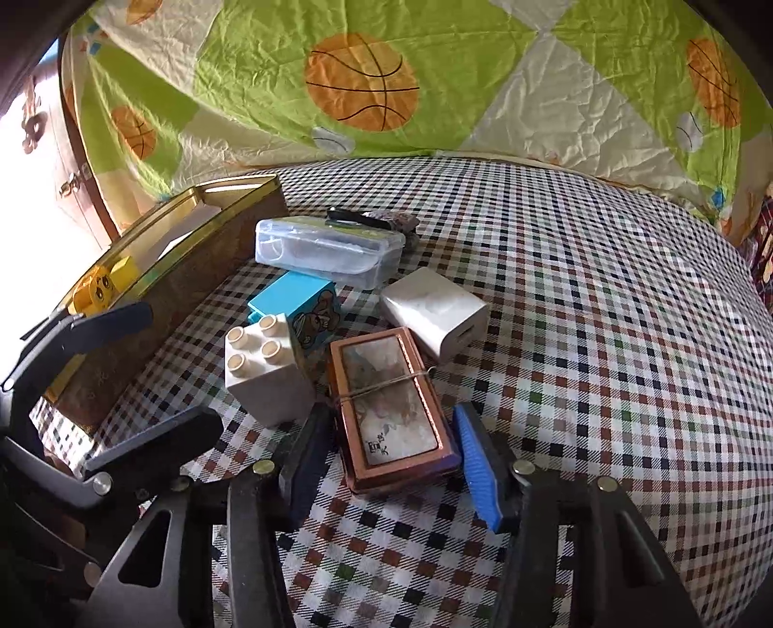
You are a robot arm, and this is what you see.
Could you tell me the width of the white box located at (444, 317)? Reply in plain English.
Approximately 1.9 in.
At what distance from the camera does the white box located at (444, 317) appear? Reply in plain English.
It's roughly 5.4 in from the lens.
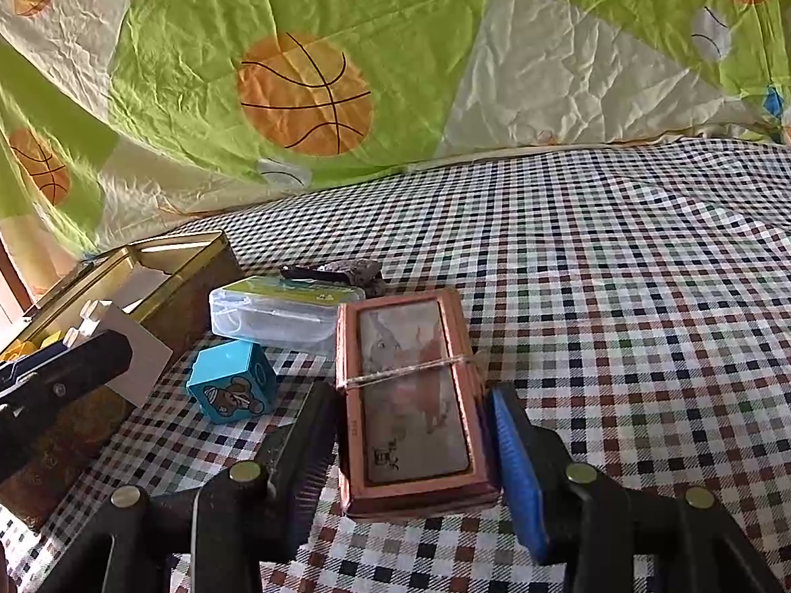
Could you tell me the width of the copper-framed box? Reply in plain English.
Approximately 1.5 in.
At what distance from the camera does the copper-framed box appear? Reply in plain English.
It's roughly 3.7 in from the lens.
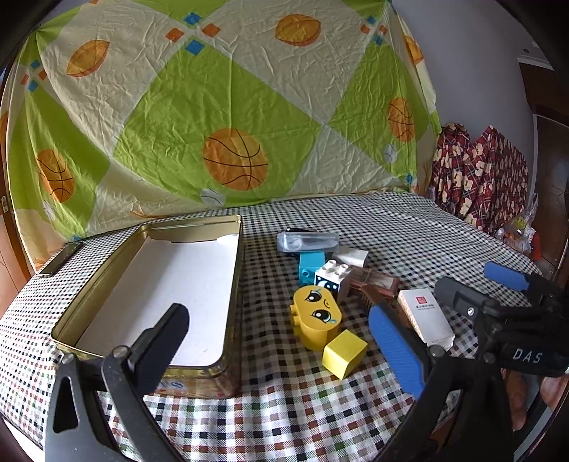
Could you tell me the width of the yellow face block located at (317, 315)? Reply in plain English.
Approximately 1.7 in.
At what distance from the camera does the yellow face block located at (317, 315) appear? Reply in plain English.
It's roughly 7.2 in from the lens.
